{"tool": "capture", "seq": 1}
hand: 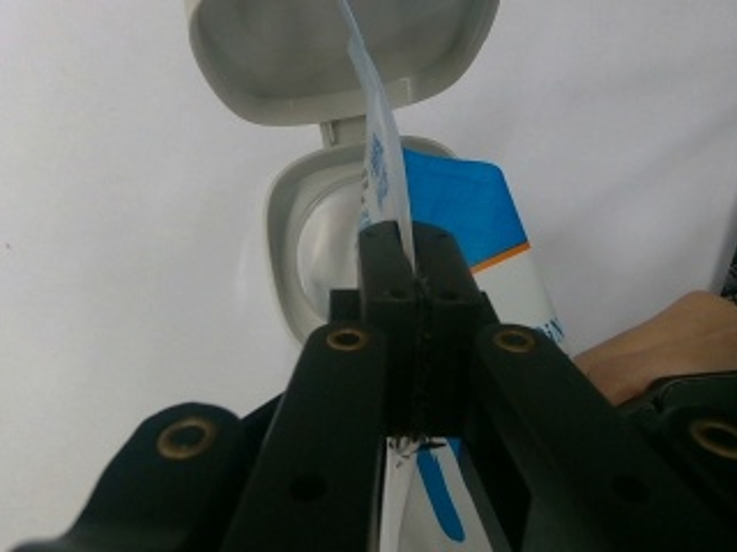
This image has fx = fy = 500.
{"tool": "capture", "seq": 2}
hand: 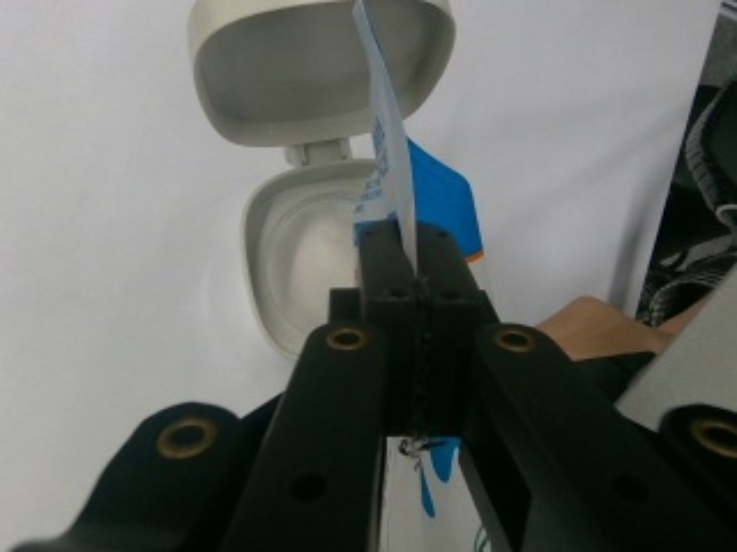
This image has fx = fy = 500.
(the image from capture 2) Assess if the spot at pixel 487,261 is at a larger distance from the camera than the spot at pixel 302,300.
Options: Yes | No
Yes
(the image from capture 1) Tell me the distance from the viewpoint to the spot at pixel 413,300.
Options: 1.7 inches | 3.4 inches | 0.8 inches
3.4 inches
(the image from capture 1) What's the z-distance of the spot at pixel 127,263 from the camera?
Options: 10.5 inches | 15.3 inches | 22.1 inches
10.5 inches
